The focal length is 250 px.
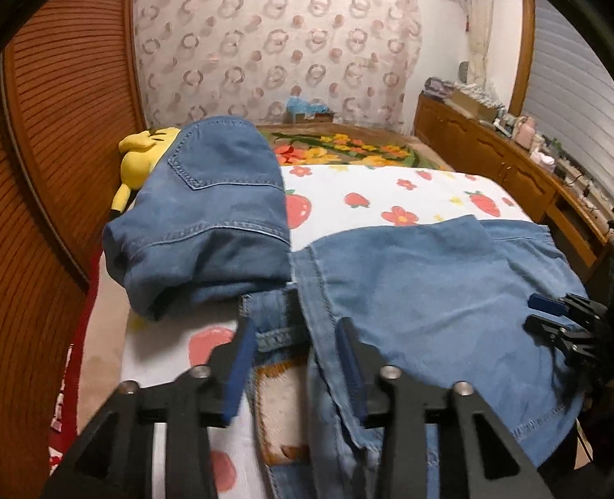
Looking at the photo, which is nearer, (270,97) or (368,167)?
(368,167)

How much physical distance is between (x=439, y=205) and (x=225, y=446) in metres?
0.396

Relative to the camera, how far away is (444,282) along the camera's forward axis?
0.194 meters

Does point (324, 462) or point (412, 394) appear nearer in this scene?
point (412, 394)

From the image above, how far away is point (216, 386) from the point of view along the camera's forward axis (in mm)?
68

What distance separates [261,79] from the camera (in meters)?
1.602

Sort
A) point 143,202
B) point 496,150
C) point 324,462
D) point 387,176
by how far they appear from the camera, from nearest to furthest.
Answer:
point 324,462, point 143,202, point 387,176, point 496,150

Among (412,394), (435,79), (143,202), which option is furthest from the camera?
(435,79)

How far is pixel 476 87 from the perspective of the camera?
55.16 inches

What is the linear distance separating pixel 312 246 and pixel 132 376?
0.181 m

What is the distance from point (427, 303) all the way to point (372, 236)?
2.84 inches

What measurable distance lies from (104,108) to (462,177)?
3.525ft

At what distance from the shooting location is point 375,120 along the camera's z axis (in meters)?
1.947

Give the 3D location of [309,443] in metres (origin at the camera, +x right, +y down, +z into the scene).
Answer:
(0.003, 0.114, 0.118)

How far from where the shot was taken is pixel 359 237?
0.201 m

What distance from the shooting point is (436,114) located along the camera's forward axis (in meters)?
1.703

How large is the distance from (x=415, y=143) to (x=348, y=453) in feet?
5.346

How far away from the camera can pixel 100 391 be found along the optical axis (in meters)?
0.290

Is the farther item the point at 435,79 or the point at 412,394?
the point at 435,79

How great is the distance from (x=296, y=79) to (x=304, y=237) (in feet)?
6.265

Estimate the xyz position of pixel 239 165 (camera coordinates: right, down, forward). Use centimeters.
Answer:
(-7.5, -9.5, 26.7)

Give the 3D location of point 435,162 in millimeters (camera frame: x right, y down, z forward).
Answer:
(699, -481, 1198)

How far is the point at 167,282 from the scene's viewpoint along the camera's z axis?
0.477 feet
